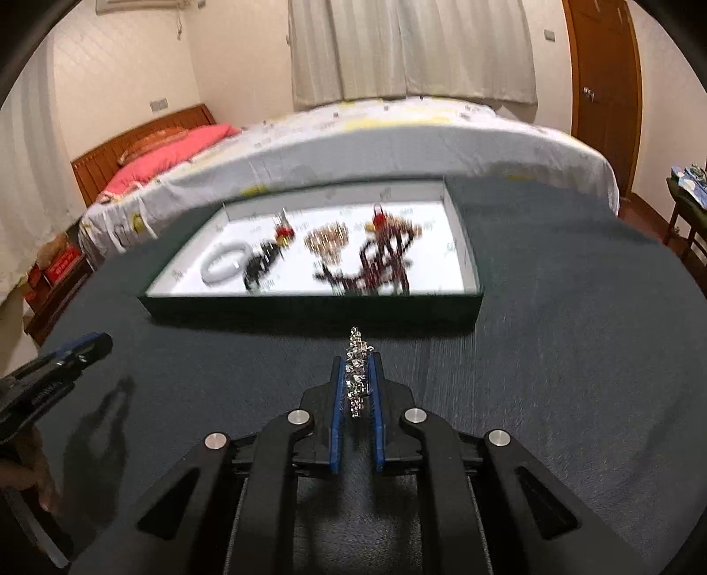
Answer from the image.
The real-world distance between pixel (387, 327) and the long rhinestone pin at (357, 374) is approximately seven centimetres.
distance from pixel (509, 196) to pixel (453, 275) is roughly twenty-two centimetres
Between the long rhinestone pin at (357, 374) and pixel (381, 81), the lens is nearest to the long rhinestone pin at (357, 374).
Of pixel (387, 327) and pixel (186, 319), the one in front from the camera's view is pixel (387, 327).
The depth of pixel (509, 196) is thirty-three centimetres.
